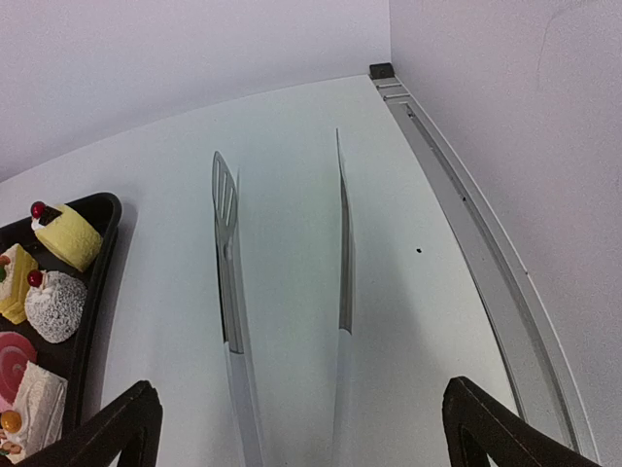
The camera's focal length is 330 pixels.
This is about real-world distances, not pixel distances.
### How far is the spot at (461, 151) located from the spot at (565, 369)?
19.8 cm

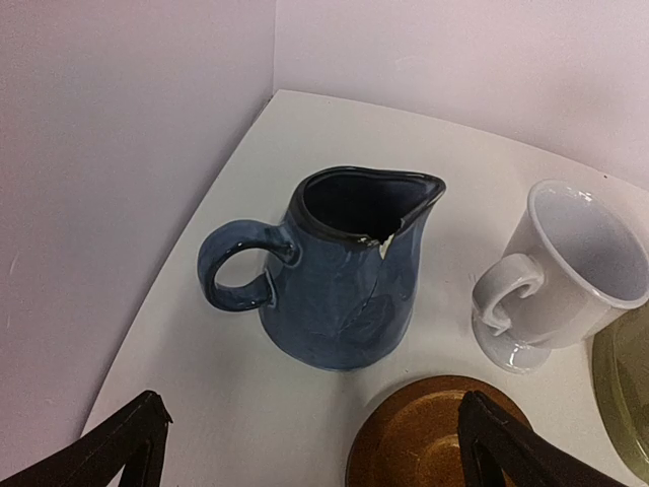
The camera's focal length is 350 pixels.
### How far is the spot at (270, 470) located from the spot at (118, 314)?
12.4 cm

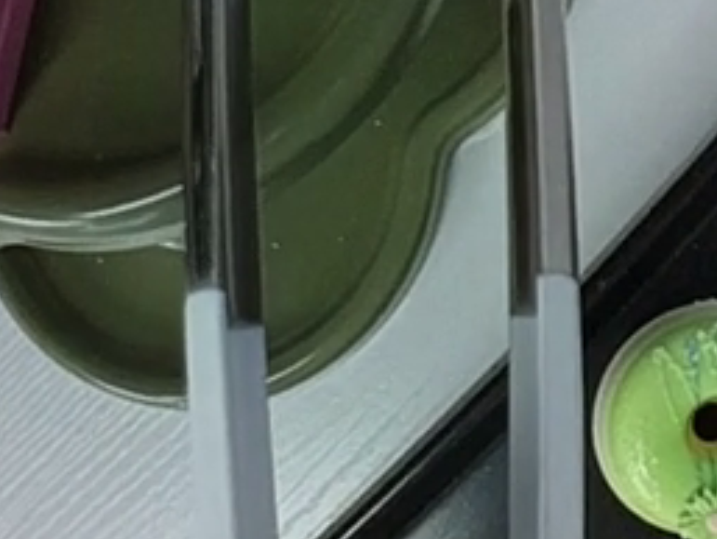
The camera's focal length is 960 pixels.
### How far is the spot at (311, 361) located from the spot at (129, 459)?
7.9 cm

